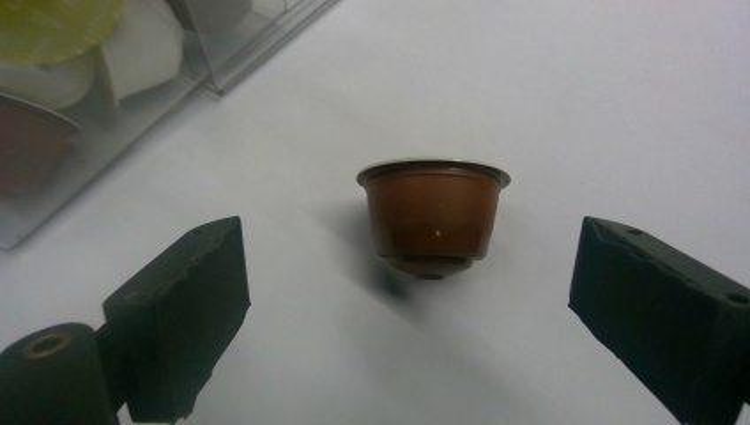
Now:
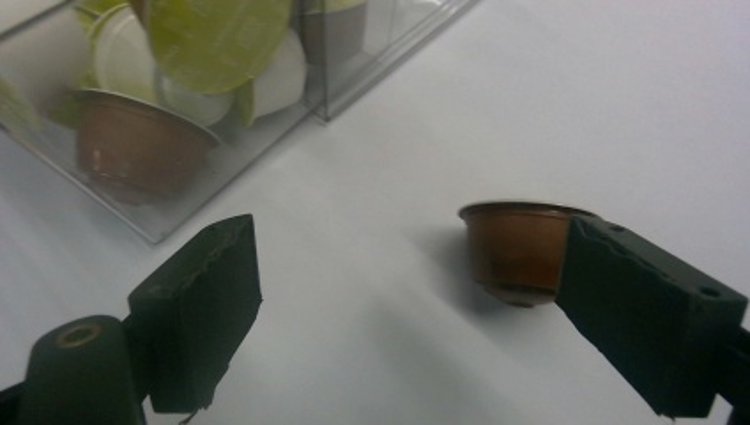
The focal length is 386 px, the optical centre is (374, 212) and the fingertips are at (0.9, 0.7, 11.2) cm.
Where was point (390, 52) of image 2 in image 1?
[291, 14]
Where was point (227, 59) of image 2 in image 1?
[44, 18]
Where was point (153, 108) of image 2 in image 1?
out of view
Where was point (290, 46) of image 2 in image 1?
[153, 8]
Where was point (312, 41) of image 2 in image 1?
[184, 3]
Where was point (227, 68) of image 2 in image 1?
[50, 30]
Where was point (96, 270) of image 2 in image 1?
out of view
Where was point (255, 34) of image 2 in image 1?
out of view
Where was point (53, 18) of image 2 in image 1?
out of view
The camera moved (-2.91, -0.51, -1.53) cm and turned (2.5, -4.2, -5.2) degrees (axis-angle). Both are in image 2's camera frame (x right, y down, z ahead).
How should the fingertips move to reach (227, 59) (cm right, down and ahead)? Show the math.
Match in image 1: (44, 18)
Lens distortion: small
With the camera's turn undone = (44, 18) rotated by (-2.5, 4.2, 5.2) degrees = (113, 23)
Parallax in x = 113 - 227 = -114 px
Pixels from centre = 113 - 374 = -261 px
Depth = (focal length * move right - pixels from centre * move ahead) / parallax = (386 * (-2.91) - (-261) * (-1.53)) / (-114) = (-1123.26 - 399.33) / (-114) = -1522.59 / (-114) = 13.4 cm
Right of the camera = (x - centre x) * depth / focal length = (227 - 374) * 13.4 / 386 = -5.1 cm
Down from the camera = (y - centre y) * depth / focal length = (59 - 212) * 13.4 / 386 = -5.3 cm
Offset = (right, down, depth) - fingertips = (-5.1, -5.3, 13.4) - (0.9, 0.7, 11.2) = (-6.0, -6.0, 2.2) cm
Between the fingers? no
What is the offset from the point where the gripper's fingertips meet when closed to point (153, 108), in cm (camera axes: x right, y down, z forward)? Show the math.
Match in image 1: out of view, so can't triangulate
Depth: about 13.3 cm
Right of the camera = (x - centre x) * depth / focal length = (153 - 374) * 13.3 / 386 = -7.6 cm
Down from the camera = (y - centre y) * depth / focal length = (108 - 212) * 13.3 / 386 = -3.6 cm
Offset = (right, down, depth) - fingertips = (-7.6, -3.6, 13.3) - (0.9, 0.7, 11.2) = (-8.5, -4.3, 2.1) cm
Between the fingers? no
